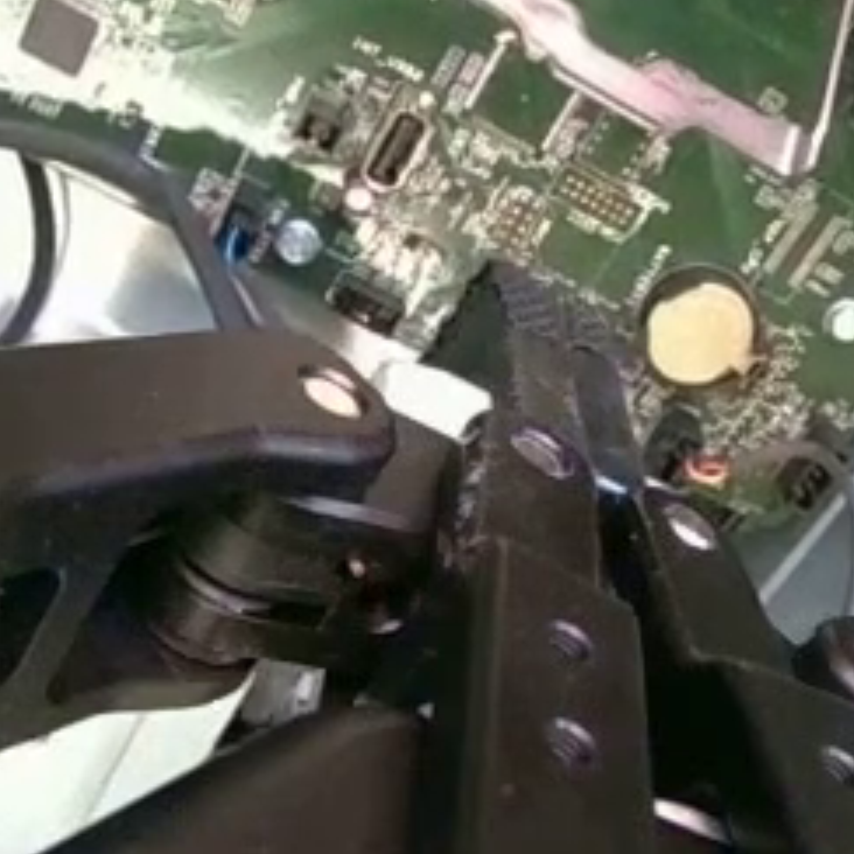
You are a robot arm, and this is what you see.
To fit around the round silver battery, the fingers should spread 2.2 cm.
